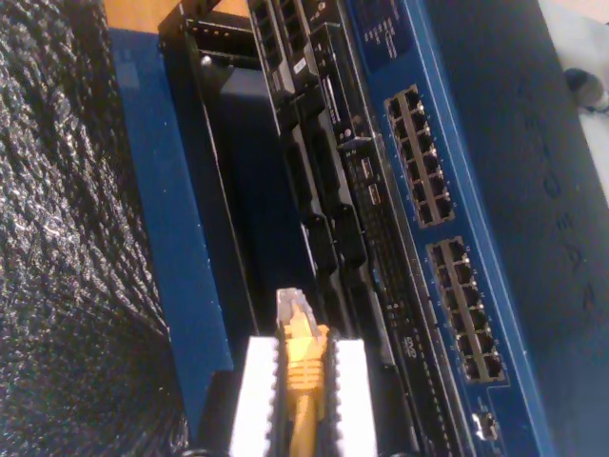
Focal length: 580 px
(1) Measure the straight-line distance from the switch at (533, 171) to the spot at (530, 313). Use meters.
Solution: Roughly 0.110 meters.
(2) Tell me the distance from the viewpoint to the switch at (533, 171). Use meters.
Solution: Depth: 0.415 meters.
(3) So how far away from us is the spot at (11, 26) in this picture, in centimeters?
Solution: I'd estimate 40.8 centimeters.
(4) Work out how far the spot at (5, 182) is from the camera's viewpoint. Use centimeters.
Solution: 38.5 centimeters from the camera.
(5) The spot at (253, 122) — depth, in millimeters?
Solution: Estimated at 575 millimeters.
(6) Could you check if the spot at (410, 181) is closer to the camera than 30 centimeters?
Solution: no
